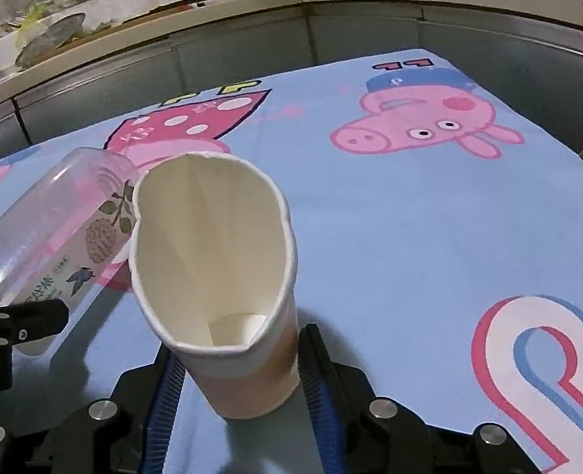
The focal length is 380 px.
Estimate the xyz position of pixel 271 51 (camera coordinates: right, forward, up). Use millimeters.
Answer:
(-40, 895, 477)

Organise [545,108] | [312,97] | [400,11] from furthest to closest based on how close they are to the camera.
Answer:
[400,11], [545,108], [312,97]

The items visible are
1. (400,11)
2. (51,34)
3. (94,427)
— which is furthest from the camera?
(51,34)

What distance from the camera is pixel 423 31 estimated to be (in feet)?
2.033

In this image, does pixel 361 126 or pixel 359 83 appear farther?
pixel 359 83

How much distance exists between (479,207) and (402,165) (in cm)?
6.7

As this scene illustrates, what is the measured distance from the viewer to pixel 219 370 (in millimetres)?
94

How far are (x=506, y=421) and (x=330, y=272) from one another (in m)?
0.113

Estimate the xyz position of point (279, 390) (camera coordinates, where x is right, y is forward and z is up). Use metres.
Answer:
(-0.003, 0.126, -0.054)

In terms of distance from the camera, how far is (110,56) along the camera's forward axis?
0.703 m

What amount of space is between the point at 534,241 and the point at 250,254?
0.536 feet

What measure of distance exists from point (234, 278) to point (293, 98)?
0.313m

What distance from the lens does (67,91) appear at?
0.685 metres

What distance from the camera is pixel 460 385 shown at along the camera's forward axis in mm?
135

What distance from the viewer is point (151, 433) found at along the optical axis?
7.2cm

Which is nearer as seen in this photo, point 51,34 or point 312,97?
point 312,97

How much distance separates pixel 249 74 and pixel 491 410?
92.6 cm

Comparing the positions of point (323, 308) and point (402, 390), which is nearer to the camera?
point (402, 390)

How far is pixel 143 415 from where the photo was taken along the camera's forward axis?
0.074 meters

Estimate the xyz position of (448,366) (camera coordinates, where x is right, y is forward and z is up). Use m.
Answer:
(0.067, 0.142, -0.053)

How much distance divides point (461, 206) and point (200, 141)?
24.0cm

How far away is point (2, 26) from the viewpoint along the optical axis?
894 mm

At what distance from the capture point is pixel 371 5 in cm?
69.7
